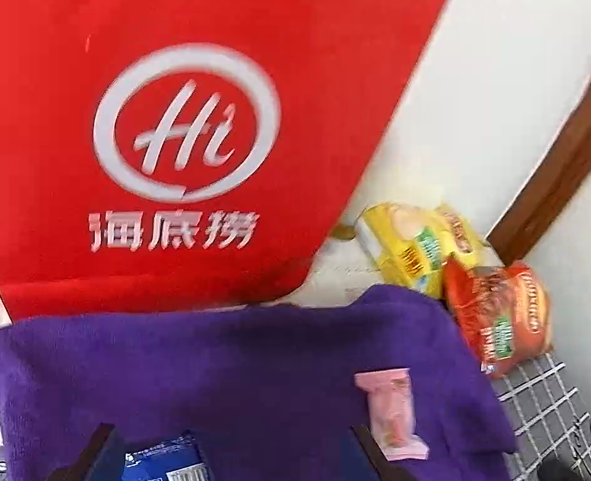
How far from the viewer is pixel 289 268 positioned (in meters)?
0.278

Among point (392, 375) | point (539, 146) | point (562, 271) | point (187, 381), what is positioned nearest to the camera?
point (187, 381)

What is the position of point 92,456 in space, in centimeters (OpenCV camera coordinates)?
(-5.0, 5.2, 7.6)

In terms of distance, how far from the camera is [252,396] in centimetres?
23.4

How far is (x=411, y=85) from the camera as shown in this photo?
0.351m

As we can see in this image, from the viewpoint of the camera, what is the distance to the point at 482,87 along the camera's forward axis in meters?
0.382

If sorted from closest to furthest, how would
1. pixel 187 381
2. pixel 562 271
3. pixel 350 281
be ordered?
pixel 187 381 < pixel 350 281 < pixel 562 271

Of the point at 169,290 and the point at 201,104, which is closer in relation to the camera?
the point at 201,104

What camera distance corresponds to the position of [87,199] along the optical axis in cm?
17.2

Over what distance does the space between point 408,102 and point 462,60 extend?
8.2 centimetres

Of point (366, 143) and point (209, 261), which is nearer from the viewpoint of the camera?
point (366, 143)

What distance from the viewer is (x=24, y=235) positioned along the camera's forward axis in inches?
6.66

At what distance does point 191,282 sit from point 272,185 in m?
0.087

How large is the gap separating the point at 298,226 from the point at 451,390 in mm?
182

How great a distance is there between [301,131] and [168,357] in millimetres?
154

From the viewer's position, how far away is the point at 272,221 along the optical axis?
23.2 centimetres

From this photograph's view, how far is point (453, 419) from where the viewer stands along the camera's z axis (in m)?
0.269

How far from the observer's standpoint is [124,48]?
12.7 cm

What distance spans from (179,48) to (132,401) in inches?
7.53

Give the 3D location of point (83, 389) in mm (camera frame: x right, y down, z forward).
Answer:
(-123, 83, 188)

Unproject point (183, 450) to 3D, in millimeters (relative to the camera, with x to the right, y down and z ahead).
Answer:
(-61, 114, 184)

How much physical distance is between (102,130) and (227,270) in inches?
5.01

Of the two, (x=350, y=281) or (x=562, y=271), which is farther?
(x=562, y=271)
